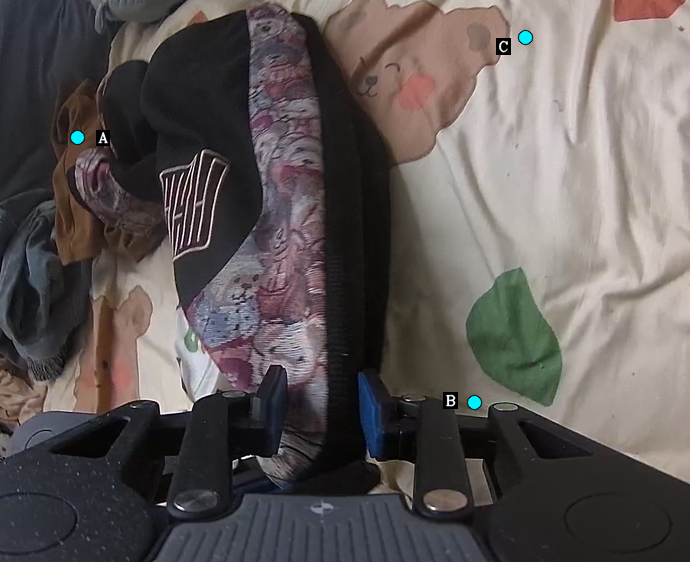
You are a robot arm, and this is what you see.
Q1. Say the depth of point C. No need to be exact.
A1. About 27 cm.

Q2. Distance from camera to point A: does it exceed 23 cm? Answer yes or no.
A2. Yes.

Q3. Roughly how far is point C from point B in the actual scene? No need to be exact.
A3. About 27 cm.

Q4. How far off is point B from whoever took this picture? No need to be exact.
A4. About 22 cm.

